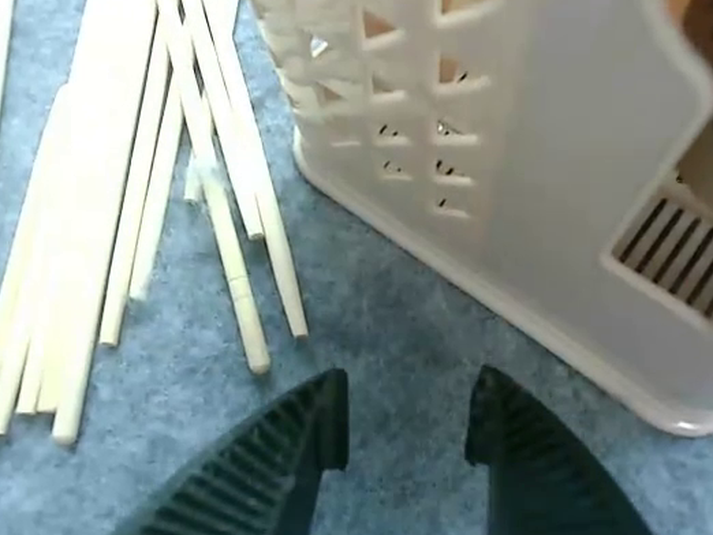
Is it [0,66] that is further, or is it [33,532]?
[0,66]

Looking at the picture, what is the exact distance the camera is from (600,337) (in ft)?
0.476

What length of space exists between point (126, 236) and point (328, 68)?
0.087 meters

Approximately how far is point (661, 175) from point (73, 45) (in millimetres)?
197

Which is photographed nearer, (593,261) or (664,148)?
(664,148)

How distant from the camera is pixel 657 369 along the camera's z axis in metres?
0.137

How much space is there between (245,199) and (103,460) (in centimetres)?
7.8

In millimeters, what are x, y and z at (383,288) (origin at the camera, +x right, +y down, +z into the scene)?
(7, 6, 172)

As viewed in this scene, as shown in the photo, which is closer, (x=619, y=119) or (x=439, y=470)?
(x=619, y=119)

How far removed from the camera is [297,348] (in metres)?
0.167

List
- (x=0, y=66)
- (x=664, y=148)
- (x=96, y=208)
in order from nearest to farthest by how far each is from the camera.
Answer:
(x=664, y=148) < (x=96, y=208) < (x=0, y=66)

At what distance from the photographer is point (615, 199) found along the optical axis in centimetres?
9.4

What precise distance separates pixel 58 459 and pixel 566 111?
0.484 feet

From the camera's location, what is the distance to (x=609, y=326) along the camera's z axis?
0.136 meters

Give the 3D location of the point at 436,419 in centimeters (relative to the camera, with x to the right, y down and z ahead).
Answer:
(2.1, 3.9, 15.7)

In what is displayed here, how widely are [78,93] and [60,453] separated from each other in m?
0.110

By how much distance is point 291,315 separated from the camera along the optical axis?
166mm

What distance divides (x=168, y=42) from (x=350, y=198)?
8.4 cm

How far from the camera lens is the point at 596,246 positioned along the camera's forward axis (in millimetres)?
110

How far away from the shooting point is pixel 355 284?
173 mm

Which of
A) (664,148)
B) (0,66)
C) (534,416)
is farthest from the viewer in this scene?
(0,66)

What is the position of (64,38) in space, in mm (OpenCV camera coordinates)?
(-97, -77, 212)

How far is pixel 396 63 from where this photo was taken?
4.19 inches
